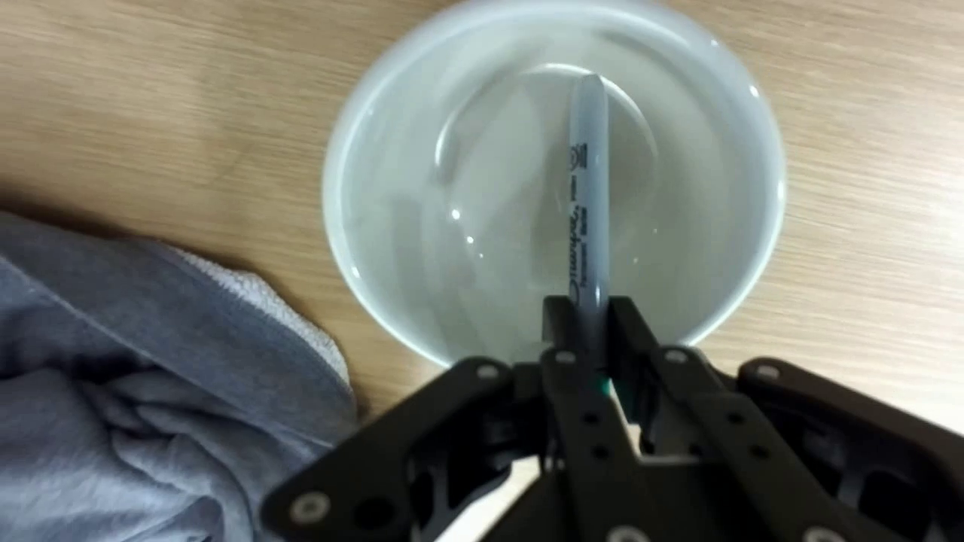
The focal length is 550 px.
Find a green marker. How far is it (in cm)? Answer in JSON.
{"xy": [590, 196], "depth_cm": 16.3}
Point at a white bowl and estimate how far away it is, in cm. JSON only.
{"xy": [700, 196], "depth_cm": 17.5}
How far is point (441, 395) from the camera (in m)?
0.112
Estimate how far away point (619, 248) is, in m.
0.209
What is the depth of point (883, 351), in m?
0.257
